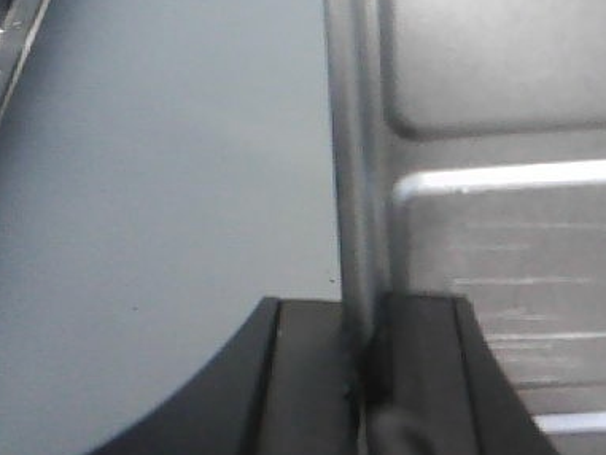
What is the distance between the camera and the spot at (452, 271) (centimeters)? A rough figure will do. ~12 centimeters.
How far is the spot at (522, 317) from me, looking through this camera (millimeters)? ~126 millimeters.
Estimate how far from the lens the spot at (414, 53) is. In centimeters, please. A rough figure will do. ~11 centimeters.
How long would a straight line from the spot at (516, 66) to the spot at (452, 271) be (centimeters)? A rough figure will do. ~3 centimeters.
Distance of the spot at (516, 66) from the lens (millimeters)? ~109 millimeters.
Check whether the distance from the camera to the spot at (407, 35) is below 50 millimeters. No.
